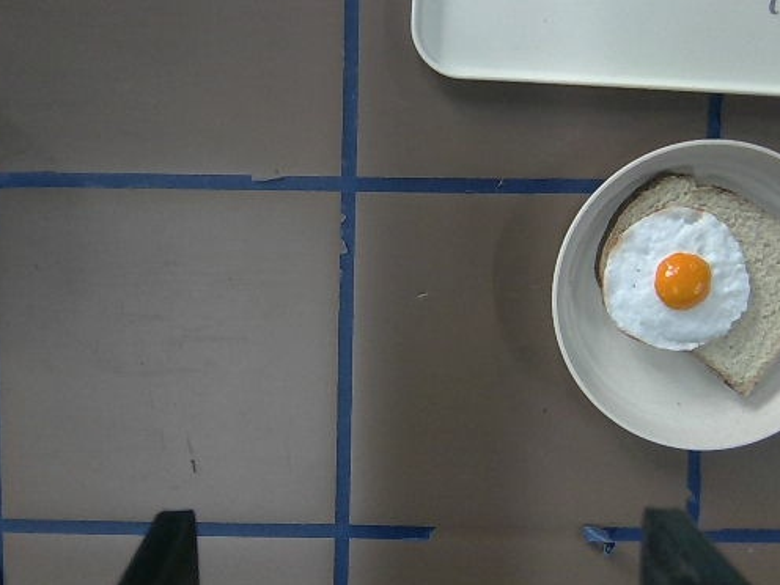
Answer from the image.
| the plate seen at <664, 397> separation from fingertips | 383 millimeters |
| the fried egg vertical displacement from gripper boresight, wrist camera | 21 millimeters up |
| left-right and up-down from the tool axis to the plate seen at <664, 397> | 191 millimeters to the right / 67 millimeters down |
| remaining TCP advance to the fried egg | 299 millimeters |
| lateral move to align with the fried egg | 183 millimeters to the right |
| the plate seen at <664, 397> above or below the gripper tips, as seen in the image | above |
